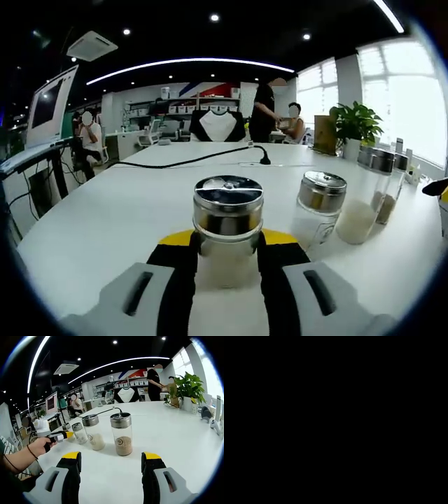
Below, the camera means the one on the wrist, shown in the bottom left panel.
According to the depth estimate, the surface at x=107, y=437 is 32 cm from the camera.
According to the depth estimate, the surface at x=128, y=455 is 20 cm from the camera.
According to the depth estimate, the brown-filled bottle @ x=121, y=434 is 18 cm from the camera.
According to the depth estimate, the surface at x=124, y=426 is 17 cm from the camera.
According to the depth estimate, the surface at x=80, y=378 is 476 cm from the camera.
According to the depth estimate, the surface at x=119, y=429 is 17 cm from the camera.
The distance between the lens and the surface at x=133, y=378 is 409 cm.
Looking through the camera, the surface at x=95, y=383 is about 525 cm away.
